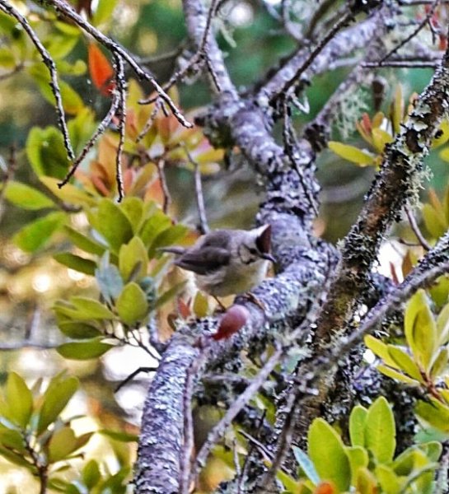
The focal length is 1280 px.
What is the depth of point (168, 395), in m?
0.85
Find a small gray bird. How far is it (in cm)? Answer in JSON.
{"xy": [227, 259], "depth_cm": 123.8}
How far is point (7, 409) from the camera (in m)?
0.94
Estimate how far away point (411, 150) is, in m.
0.78
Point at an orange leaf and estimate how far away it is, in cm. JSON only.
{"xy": [100, 70], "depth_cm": 116.4}
